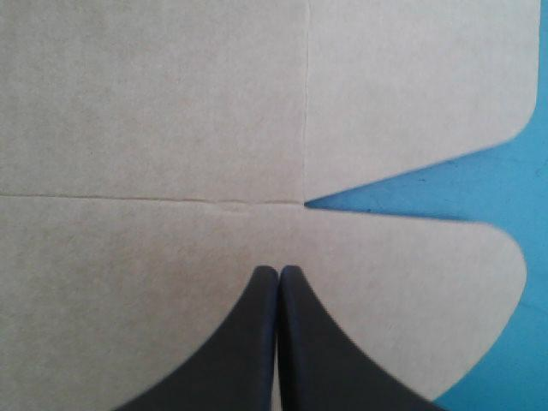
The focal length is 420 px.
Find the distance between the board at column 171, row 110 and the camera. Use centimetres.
About 19.2 centimetres.
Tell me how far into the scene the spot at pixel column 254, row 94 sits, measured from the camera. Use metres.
0.193 metres, roughly.
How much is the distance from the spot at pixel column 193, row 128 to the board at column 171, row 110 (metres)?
roughly 0.013 metres
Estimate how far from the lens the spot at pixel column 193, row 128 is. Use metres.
Roughly 0.192 metres.
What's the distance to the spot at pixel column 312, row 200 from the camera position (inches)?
The spot at pixel column 312, row 200 sits about 7.7 inches away.
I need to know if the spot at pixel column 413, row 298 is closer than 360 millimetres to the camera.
Yes.
